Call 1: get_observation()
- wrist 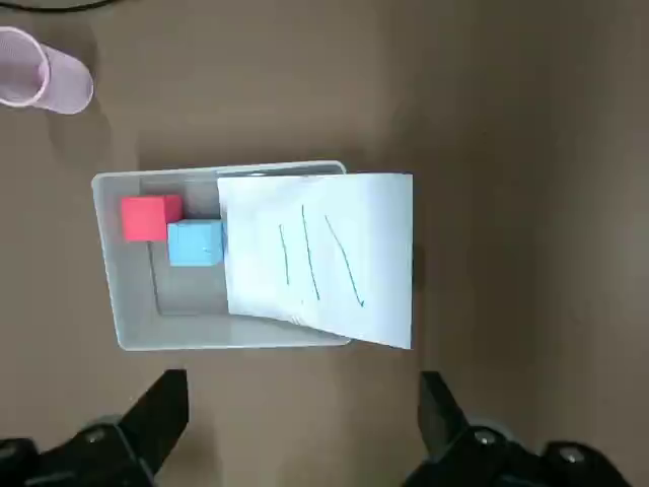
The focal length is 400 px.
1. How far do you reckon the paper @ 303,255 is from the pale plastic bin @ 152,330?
26.0 centimetres
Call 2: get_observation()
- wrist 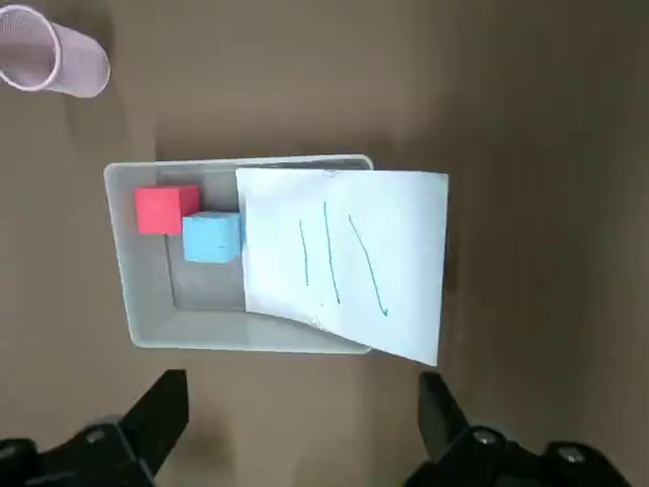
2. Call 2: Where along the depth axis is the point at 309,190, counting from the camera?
50.0 centimetres
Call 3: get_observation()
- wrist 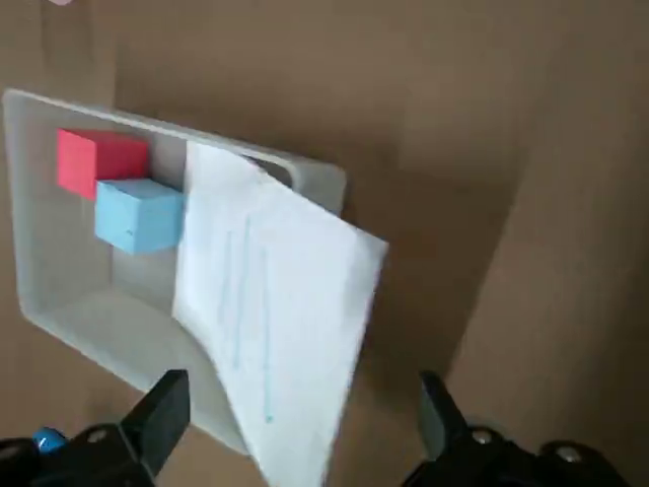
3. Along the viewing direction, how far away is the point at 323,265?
21.7 centimetres
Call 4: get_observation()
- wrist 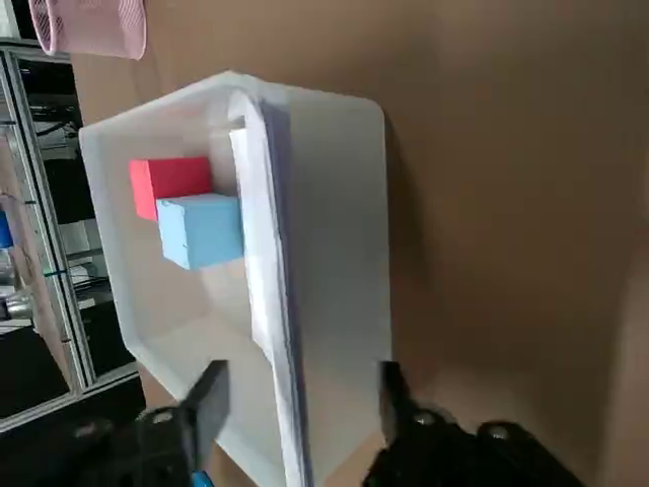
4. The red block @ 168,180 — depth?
39.0 centimetres
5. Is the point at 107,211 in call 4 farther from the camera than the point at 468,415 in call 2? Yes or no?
no
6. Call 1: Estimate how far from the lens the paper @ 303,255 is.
54.8 centimetres
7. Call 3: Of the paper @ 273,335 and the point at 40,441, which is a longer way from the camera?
the point at 40,441
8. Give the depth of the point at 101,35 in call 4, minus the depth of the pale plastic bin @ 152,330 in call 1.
-15.5 centimetres
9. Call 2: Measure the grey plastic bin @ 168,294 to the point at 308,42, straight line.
40.8 centimetres
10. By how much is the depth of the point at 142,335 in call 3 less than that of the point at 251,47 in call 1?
11.5 centimetres
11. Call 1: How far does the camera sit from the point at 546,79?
54.3 centimetres
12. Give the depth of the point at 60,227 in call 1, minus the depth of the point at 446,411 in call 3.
50.0 centimetres
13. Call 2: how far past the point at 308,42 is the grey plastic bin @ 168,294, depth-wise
9.6 centimetres
